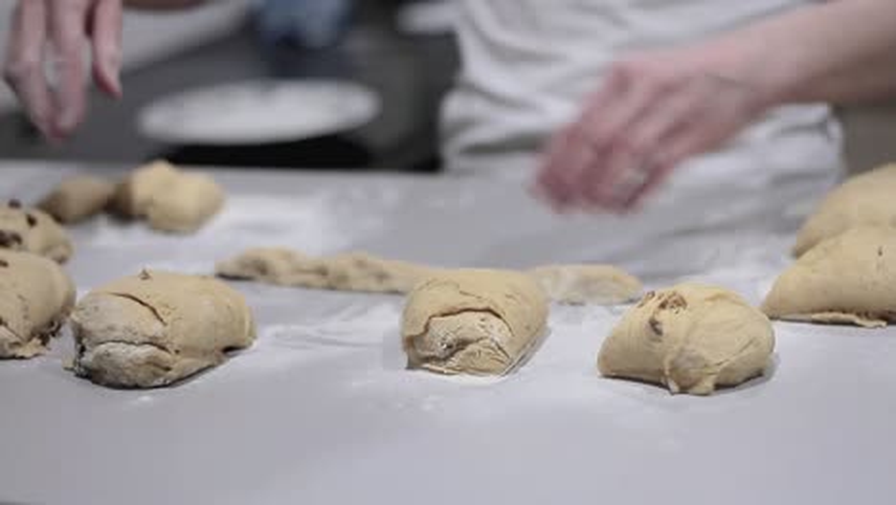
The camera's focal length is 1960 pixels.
> Please estimate the real-world length of the white plate, taking its longest visible dimension. Answer in centimetres. Just the number.
24
> Can you estimate how long the raisin dough ball seen at <157, 329> is in centimetres? Just the number.
11
> I need to know which of the raisin dough ball seen at <157, 329> and the white plate is farther from the camera.
white plate
